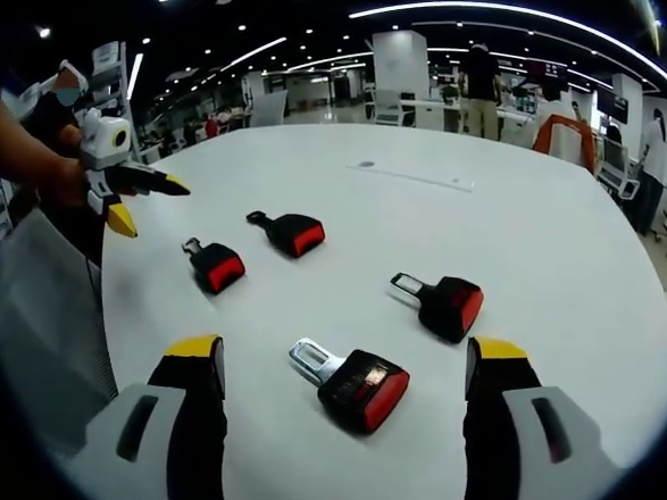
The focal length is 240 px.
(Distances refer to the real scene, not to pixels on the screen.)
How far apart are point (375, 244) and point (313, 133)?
2.950 ft

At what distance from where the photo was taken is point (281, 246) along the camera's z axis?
0.299 metres

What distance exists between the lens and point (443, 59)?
4129 mm

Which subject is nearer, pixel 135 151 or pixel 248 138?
pixel 248 138

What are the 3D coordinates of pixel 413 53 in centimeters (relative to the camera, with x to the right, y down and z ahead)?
(169.0, -410.2, 360.4)

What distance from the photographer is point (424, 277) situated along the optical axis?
0.245 meters

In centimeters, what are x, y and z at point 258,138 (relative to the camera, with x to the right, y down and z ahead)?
(-39.1, -57.6, 110.8)

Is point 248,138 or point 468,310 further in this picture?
point 248,138

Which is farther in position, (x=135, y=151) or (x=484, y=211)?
(x=135, y=151)

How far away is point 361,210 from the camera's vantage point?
0.376 meters

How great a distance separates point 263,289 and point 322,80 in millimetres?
6933

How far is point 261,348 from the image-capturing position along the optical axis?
0.194 meters

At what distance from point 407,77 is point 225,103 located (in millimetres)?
4677

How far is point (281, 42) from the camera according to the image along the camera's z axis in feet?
13.571

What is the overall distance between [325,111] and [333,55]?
1.749m

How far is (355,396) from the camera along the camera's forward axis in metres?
0.127

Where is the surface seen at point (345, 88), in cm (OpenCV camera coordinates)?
(32.9, -426.5, 531.3)

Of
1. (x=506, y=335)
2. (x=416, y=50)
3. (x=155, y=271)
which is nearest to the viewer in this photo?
(x=506, y=335)

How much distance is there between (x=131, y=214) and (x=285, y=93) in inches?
52.35

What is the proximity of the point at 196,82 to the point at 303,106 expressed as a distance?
313.8 centimetres

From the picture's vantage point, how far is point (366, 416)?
118 millimetres

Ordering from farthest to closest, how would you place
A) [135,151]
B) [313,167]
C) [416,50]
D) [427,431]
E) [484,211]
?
1. [416,50]
2. [135,151]
3. [313,167]
4. [484,211]
5. [427,431]

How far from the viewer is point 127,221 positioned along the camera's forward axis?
0.191 metres
